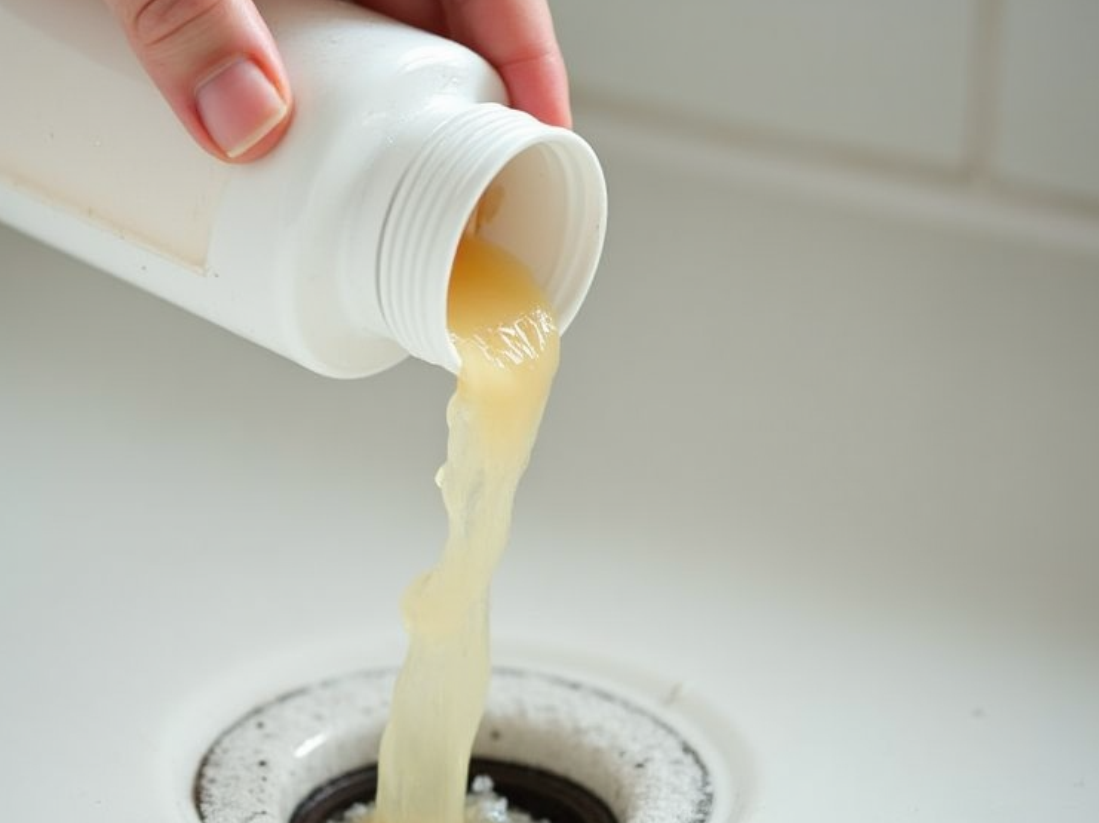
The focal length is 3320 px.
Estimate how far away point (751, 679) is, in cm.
62.5
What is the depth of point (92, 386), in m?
0.730
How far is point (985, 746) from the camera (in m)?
0.600
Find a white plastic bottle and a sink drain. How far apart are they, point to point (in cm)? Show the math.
White plastic bottle: pixel (186, 214), depth: about 57.7 cm
Sink drain: pixel (521, 758), depth: about 62.8 cm
Gap across the image: about 11.6 cm
Depth gap = 62.8 - 57.7 = 5.1 cm
Total distance = sqrt(gap across the image^2 + depth gap^2) = sqrt(11.6^2 + 5.1^2) = 12.7 cm
